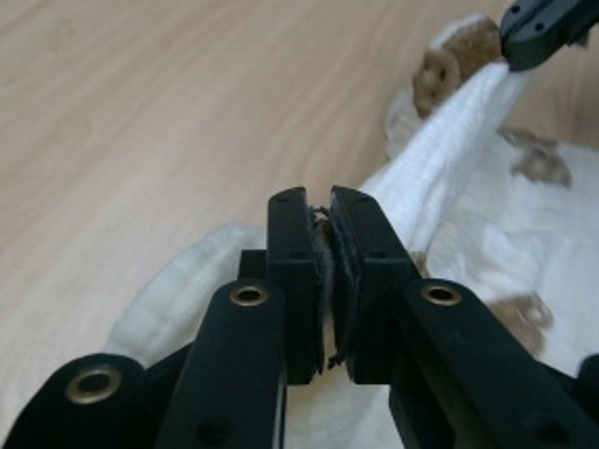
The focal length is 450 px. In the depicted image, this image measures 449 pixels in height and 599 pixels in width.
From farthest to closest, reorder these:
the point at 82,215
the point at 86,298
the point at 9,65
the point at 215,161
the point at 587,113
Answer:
the point at 587,113, the point at 9,65, the point at 215,161, the point at 82,215, the point at 86,298

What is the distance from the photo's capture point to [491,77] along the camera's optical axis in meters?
0.177

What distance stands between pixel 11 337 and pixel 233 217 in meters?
0.113

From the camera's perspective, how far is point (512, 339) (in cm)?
6.4

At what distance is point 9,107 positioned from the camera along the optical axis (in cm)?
25.7

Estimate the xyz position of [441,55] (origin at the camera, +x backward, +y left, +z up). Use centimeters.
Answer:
(-22.2, -6.9, 8.2)

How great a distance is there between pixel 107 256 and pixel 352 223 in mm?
160

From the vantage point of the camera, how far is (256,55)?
302mm

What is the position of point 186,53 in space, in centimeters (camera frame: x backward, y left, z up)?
(-29.7, 7.5, 11.3)

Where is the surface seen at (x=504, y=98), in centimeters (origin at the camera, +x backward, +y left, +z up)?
(-18.2, -8.1, 5.0)

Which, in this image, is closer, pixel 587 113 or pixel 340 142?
pixel 340 142

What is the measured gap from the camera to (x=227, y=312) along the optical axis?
70 mm

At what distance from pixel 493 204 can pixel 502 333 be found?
0.680 ft

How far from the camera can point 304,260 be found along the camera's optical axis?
0.080m

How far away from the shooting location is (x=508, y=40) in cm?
17.9

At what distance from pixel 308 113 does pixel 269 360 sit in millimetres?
234

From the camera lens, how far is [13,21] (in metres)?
0.296

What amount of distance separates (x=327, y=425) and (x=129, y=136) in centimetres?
18.5

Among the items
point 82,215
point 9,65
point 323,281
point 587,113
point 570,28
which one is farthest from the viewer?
point 587,113

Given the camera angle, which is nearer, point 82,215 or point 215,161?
point 82,215

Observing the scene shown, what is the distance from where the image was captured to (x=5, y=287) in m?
0.200

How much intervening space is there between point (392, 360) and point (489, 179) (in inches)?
8.31

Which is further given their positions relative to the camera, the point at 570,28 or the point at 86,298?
the point at 86,298
